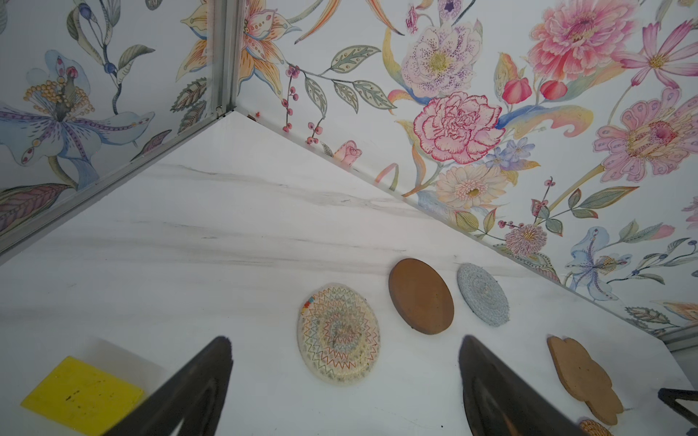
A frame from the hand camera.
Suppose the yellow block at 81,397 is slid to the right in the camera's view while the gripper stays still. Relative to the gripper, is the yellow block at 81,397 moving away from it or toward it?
toward it
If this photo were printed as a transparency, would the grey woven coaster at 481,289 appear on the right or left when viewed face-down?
left
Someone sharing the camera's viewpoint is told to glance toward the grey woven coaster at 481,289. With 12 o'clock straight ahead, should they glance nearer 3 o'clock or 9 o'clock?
3 o'clock
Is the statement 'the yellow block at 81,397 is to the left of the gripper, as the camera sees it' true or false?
true
